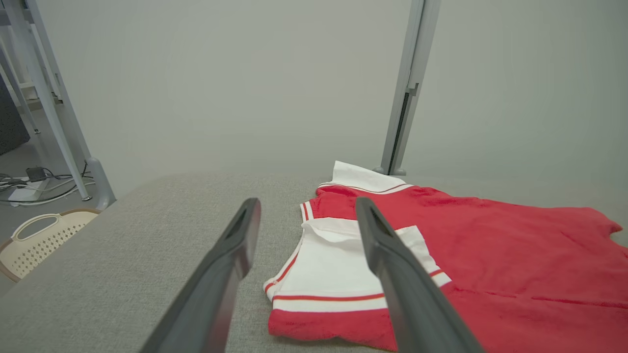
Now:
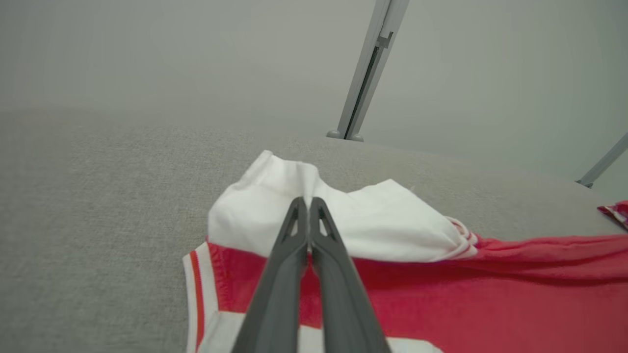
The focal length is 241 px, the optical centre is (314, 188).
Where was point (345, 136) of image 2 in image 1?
[389, 171]
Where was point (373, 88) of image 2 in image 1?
[407, 129]
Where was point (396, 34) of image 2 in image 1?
[422, 84]
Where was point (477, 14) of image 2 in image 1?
[492, 56]
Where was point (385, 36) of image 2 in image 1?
[412, 87]
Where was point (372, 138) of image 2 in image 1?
[414, 171]
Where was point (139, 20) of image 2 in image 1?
[227, 106]
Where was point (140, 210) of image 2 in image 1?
[260, 229]
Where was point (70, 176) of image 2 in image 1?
[217, 213]
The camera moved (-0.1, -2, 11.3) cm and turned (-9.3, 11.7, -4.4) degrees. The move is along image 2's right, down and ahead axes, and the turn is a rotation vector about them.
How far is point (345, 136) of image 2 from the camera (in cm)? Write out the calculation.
Match in image 1: (389, 171)
Lens distortion: small
Without the rotation = (389, 171) rotated by (9.3, -11.7, 4.4) degrees = (341, 136)
Disparity in x = 341 - 345 = -4 px, too small to triangulate
Depth ≈ 75.8 cm
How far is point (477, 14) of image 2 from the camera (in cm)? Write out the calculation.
Match in image 1: (492, 56)
Lens distortion: too large to triangulate
Depth ≈ 54.2 cm
